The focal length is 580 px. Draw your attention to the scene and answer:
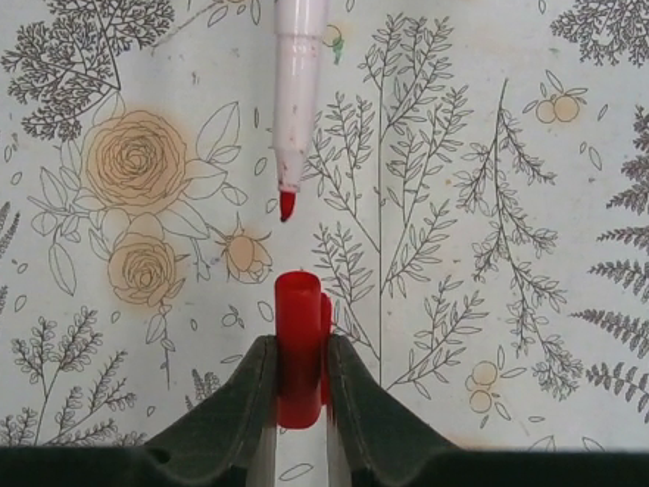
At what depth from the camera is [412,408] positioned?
21.2 cm

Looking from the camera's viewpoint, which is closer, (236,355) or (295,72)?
(295,72)

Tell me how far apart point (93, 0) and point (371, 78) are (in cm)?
11.2

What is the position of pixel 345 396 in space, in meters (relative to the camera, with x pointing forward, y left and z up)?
(0.101, -0.004, -0.027)

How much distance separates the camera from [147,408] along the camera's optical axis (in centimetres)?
21.0

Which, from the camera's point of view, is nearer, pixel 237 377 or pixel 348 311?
pixel 237 377

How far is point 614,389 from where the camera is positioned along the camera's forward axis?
8.41 inches

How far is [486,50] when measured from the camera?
0.742ft

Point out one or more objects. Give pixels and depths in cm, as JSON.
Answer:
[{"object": "red cap", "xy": [300, 343], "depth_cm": 13.6}, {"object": "marker", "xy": [299, 34], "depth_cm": 10.6}]

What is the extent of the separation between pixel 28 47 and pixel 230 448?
0.21 meters

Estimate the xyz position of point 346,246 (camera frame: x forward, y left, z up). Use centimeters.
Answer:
(21.8, -0.8, -0.1)

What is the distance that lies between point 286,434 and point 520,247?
11.2 cm

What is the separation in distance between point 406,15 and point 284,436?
0.545 feet

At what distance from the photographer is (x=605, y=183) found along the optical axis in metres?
0.22

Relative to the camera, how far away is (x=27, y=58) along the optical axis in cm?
22.3

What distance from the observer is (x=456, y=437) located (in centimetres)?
21.1

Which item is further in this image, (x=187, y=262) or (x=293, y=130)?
(x=187, y=262)

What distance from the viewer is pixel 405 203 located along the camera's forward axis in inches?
8.65
